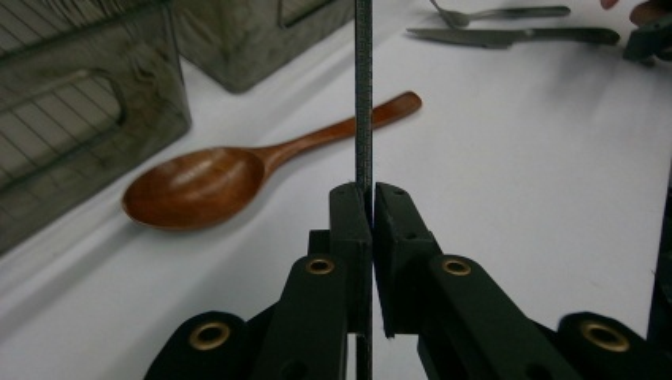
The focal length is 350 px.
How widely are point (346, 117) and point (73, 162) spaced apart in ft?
0.475

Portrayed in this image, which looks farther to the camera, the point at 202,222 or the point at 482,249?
the point at 482,249

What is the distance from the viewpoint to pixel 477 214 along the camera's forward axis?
0.667 ft

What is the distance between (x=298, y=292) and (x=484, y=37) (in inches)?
11.74

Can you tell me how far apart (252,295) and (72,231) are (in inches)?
3.45

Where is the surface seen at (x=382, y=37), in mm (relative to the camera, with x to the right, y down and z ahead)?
(36, -120, 269)

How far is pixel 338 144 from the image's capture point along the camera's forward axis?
0.686 ft

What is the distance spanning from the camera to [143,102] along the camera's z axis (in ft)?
0.502

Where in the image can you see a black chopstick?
[362,95]

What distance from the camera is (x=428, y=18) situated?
0.294 m

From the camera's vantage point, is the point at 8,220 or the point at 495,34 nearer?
the point at 8,220

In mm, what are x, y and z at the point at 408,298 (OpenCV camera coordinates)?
(16, 24, 77)

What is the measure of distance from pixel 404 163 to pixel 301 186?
0.218 ft

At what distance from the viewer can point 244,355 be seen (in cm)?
5.4

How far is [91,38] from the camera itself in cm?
11.7

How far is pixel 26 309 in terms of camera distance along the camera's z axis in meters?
0.137

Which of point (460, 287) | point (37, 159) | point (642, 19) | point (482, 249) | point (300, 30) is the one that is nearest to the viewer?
point (460, 287)

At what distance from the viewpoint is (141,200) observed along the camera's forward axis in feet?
0.500
